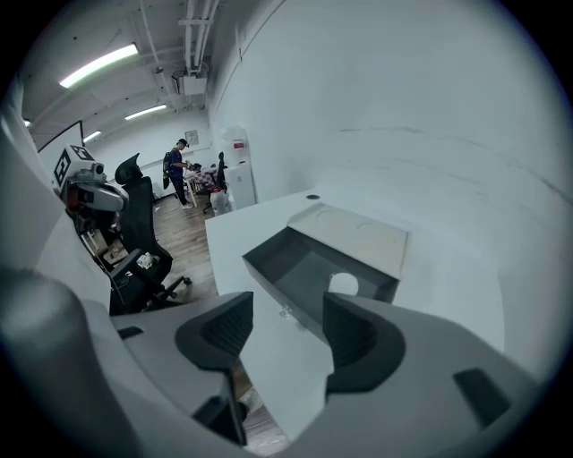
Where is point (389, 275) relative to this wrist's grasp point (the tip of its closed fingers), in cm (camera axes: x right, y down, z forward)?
(14.9, 1.3, 5.0)

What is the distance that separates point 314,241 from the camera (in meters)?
0.271

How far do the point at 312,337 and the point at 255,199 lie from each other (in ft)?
5.319

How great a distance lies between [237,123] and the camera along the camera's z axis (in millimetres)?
1376

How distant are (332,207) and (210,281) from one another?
1245mm

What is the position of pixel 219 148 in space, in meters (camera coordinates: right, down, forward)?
(-1.546, -1.806, 2.616)

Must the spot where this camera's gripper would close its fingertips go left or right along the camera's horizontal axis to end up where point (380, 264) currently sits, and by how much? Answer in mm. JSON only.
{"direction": "right", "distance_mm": 143}

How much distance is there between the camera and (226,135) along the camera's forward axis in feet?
3.892

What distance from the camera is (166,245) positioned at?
1.548 meters

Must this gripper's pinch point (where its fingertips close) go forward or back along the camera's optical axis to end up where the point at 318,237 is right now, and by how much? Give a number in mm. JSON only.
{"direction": "forward", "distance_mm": 136}

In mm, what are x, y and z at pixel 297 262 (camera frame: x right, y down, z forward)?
(20, 73, 275)

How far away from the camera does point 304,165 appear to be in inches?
29.26

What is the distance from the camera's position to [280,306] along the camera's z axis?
0.200 m

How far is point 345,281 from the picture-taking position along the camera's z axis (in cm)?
16.0

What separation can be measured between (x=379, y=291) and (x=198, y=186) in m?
2.956

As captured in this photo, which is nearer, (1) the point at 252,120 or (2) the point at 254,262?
(2) the point at 254,262

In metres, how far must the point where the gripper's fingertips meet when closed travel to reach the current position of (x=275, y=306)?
0.121

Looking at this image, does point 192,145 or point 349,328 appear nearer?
point 349,328

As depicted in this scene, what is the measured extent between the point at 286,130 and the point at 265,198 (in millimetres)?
736

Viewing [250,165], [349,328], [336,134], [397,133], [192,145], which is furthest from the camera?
[192,145]

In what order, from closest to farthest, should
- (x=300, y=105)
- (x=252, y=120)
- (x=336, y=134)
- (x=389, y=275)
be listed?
(x=389, y=275), (x=336, y=134), (x=300, y=105), (x=252, y=120)

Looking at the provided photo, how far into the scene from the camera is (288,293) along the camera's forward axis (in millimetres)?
218

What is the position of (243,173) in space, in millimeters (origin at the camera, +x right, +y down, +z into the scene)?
(-495, -614, 1420)

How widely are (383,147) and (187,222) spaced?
275.7cm

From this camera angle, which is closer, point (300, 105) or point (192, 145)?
point (300, 105)

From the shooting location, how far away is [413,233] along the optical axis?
1.089 feet

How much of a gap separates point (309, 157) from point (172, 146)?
474.0 centimetres
